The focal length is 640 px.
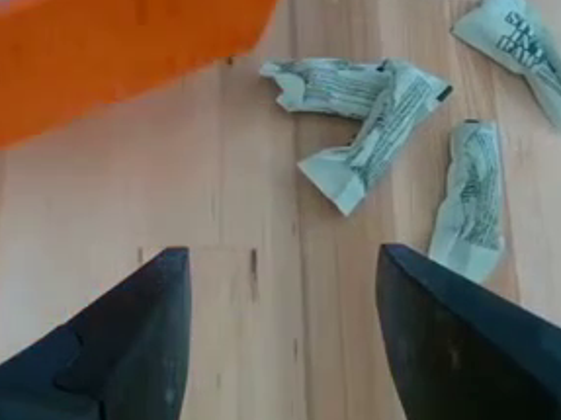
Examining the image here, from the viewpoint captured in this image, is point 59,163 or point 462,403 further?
point 59,163

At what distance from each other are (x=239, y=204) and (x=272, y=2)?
0.07 metres

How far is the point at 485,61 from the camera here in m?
0.25

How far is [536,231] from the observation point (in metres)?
0.23

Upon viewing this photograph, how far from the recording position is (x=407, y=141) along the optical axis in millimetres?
232

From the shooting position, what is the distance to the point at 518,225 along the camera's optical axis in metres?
0.23

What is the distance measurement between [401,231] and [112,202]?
0.325 ft

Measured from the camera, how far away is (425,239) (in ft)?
0.74

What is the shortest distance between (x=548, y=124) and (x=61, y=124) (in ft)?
0.59

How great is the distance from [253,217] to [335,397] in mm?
63

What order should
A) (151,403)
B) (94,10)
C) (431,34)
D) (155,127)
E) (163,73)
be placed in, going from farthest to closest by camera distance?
(431,34) → (155,127) → (163,73) → (94,10) → (151,403)

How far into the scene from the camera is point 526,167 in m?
0.24

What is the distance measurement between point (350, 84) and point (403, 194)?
0.04 metres

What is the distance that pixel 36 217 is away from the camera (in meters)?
0.20

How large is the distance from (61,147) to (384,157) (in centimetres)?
10.7

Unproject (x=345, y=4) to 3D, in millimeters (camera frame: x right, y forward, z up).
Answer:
(24, 238, 78)

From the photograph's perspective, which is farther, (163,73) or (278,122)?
(278,122)

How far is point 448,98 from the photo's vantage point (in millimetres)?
239

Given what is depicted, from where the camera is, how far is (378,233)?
0.22m

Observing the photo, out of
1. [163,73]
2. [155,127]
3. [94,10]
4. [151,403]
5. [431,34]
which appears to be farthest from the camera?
[431,34]

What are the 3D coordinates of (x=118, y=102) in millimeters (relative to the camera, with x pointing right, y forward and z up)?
(-55, 210, 37)

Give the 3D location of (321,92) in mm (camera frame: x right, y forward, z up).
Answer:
(14, 217, 41)

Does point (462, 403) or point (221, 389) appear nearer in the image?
point (462, 403)
